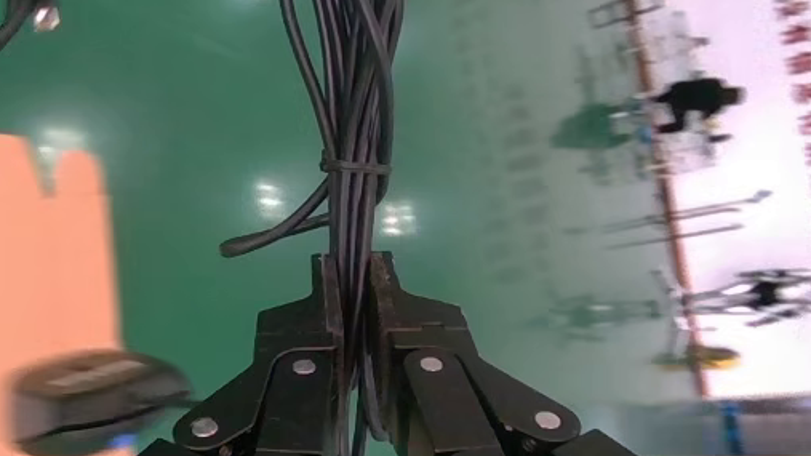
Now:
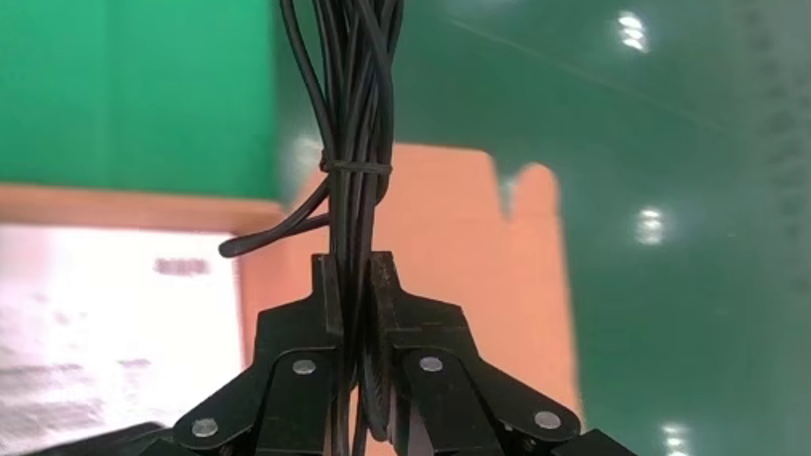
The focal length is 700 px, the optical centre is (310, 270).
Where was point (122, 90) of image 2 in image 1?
out of view
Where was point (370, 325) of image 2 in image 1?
on the gripper
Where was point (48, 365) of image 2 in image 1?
out of view
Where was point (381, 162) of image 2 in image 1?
on the gripper
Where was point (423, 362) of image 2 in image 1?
on the gripper
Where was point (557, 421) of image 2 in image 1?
on the gripper
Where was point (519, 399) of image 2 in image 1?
on the gripper
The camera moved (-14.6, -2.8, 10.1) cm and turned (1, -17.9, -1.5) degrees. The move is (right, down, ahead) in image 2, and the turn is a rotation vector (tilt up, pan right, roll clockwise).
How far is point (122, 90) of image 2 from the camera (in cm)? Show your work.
In image 1: out of view, so can't triangulate
Estimated depth ≈ 41.7 cm
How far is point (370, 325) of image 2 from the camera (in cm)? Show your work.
In image 1: it moves with the camera, so can't triangulate
Estimated depth ≈ 14.2 cm
